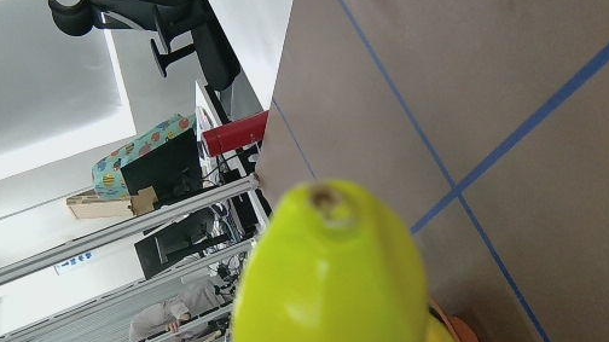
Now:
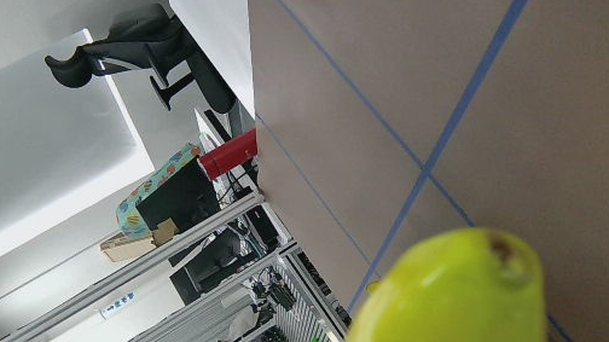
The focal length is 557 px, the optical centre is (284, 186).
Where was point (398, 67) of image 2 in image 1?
[455, 82]
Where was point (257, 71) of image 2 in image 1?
[287, 58]
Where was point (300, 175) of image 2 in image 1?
[307, 169]
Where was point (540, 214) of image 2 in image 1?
[576, 255]
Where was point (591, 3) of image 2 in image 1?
out of view
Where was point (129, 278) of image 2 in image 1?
[109, 241]
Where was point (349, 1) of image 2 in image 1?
[417, 7]
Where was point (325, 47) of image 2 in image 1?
[375, 48]
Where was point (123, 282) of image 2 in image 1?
[102, 243]
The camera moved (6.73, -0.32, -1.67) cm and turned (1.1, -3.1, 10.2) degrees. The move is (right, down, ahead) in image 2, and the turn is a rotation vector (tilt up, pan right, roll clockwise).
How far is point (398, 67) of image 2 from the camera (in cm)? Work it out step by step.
In image 1: (455, 82)
Lens distortion: small
Without the rotation = (455, 82) rotated by (-1.1, 3.1, -10.2) degrees = (467, 60)
Disparity in x = 467 - 398 = 69 px
Pixels from centre = 467 - 284 = 183 px
Depth = (focal length * move right - pixels from centre * move ahead) / disparity = (557 * 6.73 - 183 * (-1.67)) / 69 = (3748.61 - (-305.61)) / 69 = 4054.22 / 69 = 58.8 cm
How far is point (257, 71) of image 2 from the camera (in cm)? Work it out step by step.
In image 1: (287, 58)
Lens distortion: small
Without the rotation = (287, 58) rotated by (-1.1, 3.1, -10.2) degrees = (295, 68)
Disparity in x = 295 - 257 = 38 px
Pixels from centre = 295 - 284 = 11 px
Depth = (focal length * move right - pixels from centre * move ahead) / disparity = (557 * 6.73 - 11 * (-1.67)) / 38 = (3748.61 - (-18.37)) / 38 = 3766.98 / 38 = 99.1 cm
